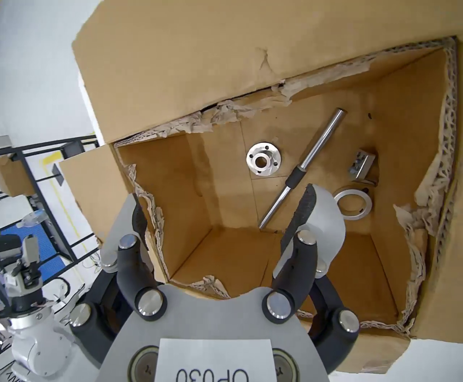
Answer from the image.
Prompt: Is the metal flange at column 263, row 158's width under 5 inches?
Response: yes

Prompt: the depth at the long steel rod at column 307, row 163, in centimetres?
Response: 25.0 centimetres

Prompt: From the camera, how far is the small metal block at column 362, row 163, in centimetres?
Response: 20.9 centimetres

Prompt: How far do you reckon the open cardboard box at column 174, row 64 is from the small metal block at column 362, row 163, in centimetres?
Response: 24.1 centimetres

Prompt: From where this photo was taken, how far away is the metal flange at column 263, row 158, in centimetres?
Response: 28.5 centimetres

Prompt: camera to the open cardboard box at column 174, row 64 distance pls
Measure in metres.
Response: 0.137 metres

